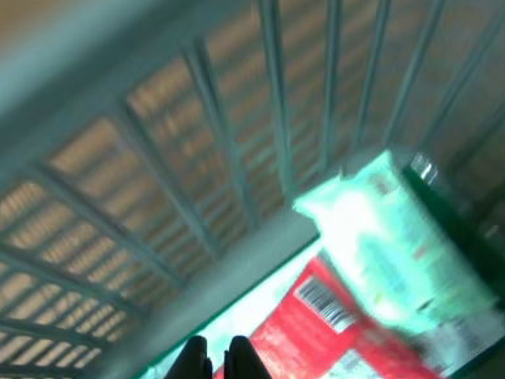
[request] Ranking the objects by how close they appear to the image's bottom edge, closest first, does the white-green pouch @ [408, 274] rank above the red pack @ [346, 371]?
[a] no
[b] yes
[reply] a
[request] Sorting by position in the frame with the highest in the image listed first, which of the red pack @ [346, 371] or the white-green pouch @ [408, 274] comes first?
[a] the white-green pouch
[b] the red pack
[reply] a
